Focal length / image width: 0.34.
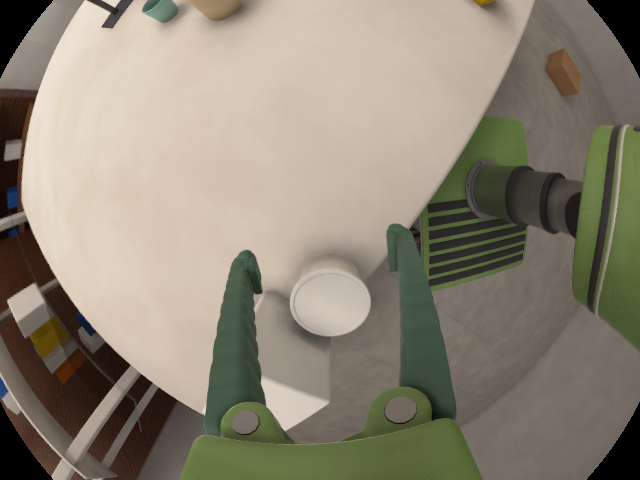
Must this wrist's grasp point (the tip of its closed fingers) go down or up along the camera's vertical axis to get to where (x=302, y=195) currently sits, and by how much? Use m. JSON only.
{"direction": "up", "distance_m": 0.084}

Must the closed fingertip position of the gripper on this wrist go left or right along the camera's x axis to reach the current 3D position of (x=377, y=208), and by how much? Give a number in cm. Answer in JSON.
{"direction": "right", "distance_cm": 8.8}

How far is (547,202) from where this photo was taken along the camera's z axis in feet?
0.880

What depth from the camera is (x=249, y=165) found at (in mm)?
316

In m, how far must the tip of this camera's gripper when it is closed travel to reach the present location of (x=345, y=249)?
0.124

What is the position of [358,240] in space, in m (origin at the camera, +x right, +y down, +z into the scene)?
(0.062, 0.001, 0.345)

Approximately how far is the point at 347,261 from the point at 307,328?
12.1 centimetres

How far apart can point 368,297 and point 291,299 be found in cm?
10.6

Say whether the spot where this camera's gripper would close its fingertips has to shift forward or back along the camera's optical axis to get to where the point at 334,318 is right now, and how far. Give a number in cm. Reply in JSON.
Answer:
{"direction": "forward", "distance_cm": 6.6}

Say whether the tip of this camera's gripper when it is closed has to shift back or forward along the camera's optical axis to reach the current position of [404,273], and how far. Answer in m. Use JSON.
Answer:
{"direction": "back", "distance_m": 0.105}

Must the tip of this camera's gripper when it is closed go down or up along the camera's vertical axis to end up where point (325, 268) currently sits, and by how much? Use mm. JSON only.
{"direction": "down", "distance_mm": 22}

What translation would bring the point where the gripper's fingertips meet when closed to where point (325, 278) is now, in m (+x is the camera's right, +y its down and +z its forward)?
(0.005, 0.035, 0.047)

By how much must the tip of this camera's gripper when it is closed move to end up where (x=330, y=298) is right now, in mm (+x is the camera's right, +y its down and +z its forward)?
(12, 65, 56)

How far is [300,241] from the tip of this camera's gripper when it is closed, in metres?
0.121

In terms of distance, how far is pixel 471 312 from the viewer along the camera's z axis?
1286mm

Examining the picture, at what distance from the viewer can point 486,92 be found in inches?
9.93

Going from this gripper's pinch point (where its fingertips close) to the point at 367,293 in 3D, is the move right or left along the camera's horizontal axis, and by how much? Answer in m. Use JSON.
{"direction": "right", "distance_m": 0.062}

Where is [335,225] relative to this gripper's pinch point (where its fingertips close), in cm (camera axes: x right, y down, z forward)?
(2.2, -3.8, 10.6)

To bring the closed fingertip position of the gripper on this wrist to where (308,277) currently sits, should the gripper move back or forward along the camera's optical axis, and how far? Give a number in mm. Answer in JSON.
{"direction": "forward", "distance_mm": 46}

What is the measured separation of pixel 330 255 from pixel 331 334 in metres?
0.124
